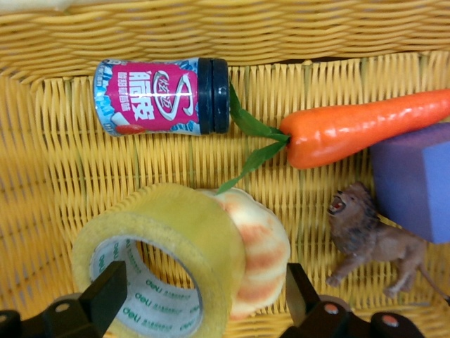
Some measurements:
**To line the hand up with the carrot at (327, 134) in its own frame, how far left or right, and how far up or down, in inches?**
3.0 in right and 3.2 in up

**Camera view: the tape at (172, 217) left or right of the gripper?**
Left

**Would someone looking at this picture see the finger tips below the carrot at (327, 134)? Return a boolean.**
True

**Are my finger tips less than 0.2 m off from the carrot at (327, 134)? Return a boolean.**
True

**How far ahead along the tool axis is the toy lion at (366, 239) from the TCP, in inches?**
1.4 in

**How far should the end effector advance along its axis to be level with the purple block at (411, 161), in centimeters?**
1.2 cm

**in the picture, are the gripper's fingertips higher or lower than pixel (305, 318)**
Higher

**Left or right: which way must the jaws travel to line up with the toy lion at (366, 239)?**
Right

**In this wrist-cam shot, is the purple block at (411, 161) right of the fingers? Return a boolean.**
True

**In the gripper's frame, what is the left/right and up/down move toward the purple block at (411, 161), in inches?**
5.0 in right and 2.5 in up

